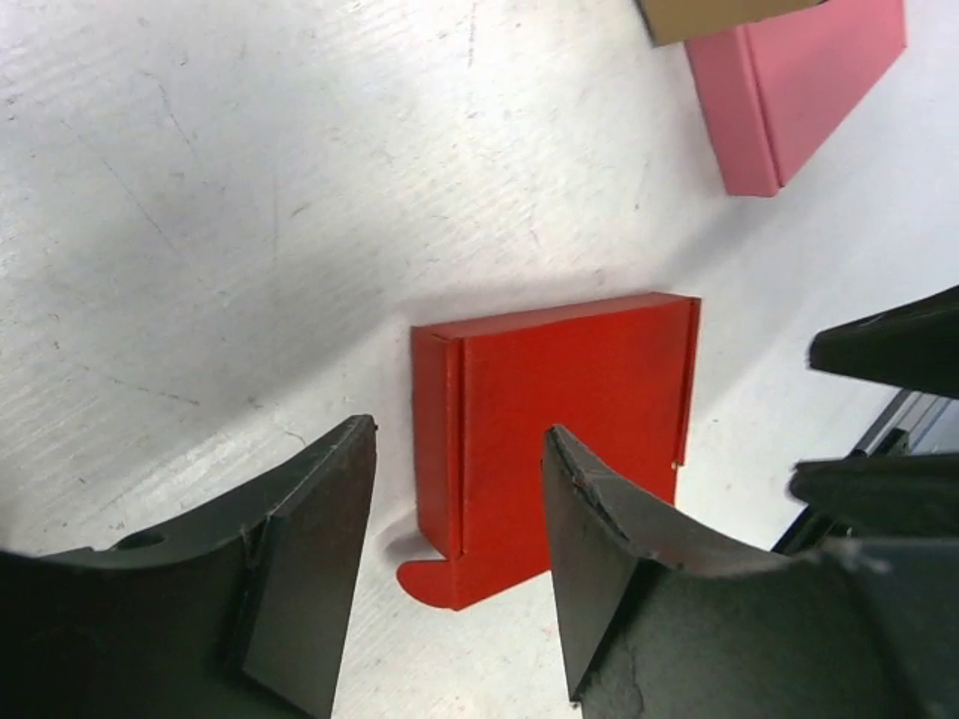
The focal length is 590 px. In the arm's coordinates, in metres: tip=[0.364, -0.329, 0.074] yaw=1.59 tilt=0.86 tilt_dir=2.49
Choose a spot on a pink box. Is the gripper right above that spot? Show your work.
Pink box: at (781, 81)
Going straight down, the gripper lands at: (358, 380)
Gap right in the image ~ 0.184 m
Gap up in the image ~ 0.109 m
Image right, in the arm's axes = (cos(yaw), sin(yaw)) = (cos(1.59), sin(1.59)) = (-0.019, 1.000)
Image up, in the arm's axes = (-sin(yaw), cos(yaw)) = (-1.000, -0.019)
Move = gap right * image right + gap up * image up = 0.184 * (-0.019, 1.000) + 0.109 * (-1.000, -0.019) = (-0.112, 0.182) m
Target = tip + move = (0.364, -0.329) + (-0.112, 0.182) = (0.252, -0.147) m
Distance to move = sqrt((-0.112)**2 + 0.182**2) = 0.214 m
Lined up (within 0.02 m)? 0.214 >= 0.02, so no
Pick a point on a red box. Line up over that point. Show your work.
Red box: at (597, 367)
Going straight down, the gripper lands at: (358, 380)
Gap right in the image ~ 0.088 m
Gap up in the image ~ -0.004 m
Image right, in the arm's axes = (cos(yaw), sin(yaw)) = (cos(1.59), sin(1.59)) = (-0.019, 1.000)
Image up, in the arm's axes = (-sin(yaw), cos(yaw)) = (-1.000, -0.019)
Move = gap right * image right + gap up * image up = 0.088 * (-0.019, 1.000) + (-0.004) * (-1.000, -0.019) = (0.002, 0.088) m
Target = tip + move = (0.364, -0.329) + (0.002, 0.088) = (0.366, -0.241) m
Distance to move = sqrt(0.002**2 + 0.088**2) = 0.088 m
Lined up to begin with (within 0.02 m)? 0.088 >= 0.02, so no
